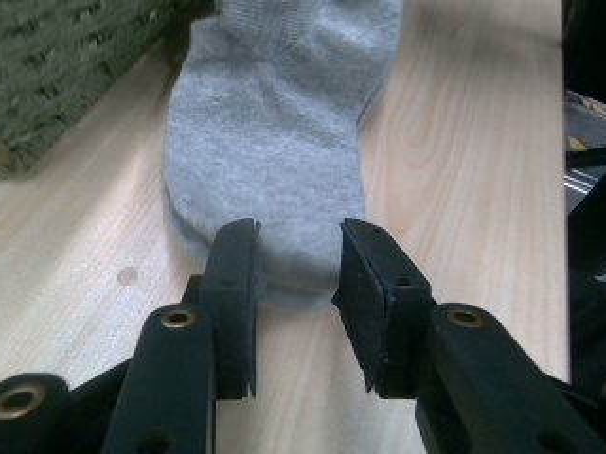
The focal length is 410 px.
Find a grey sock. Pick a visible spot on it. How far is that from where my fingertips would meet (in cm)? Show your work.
Where the fingertips would meet: pixel (295, 254), depth ≈ 11.4 cm
Grey sock: pixel (285, 63), depth ≈ 16.2 cm
Forward = object depth - fingertip depth = 16.2 - 11.4 = 4.8 cm
Right of the fingertips ≈ 0.0 cm
Down from the fingertips ≈ -7.2 cm
Distance = sqrt(forward^2 + right^2 + down^2) = sqrt(4.8^2 + 0.0^2 + (-7.2)^2) = 8.7 cm
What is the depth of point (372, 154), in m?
0.177
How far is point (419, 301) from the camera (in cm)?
7.1
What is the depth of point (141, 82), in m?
0.174
